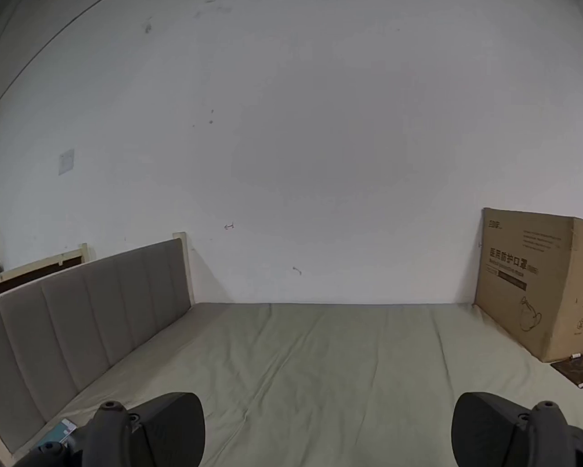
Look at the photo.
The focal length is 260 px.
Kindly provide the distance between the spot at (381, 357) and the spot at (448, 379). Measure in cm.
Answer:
22.2 cm
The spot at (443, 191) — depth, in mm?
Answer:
1078 mm
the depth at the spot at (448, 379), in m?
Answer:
0.535 m
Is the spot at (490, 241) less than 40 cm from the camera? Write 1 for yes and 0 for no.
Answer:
0
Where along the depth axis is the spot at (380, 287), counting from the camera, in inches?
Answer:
46.0 in
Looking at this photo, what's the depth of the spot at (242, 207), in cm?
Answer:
125.4 cm
